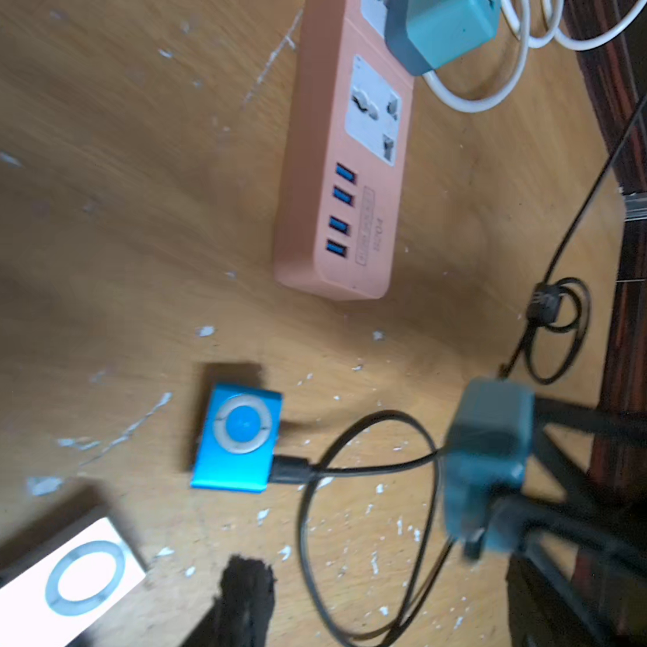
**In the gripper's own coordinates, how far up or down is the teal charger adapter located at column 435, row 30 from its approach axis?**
Up 129mm.

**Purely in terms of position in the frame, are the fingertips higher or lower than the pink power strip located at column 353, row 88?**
Lower.

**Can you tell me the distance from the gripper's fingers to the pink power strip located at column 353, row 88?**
178mm.

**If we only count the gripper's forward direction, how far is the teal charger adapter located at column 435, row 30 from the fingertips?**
151mm.

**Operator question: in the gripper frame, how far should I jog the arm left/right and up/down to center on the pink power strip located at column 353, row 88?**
Left 12mm, up 108mm.

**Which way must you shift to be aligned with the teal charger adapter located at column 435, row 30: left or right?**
Right.

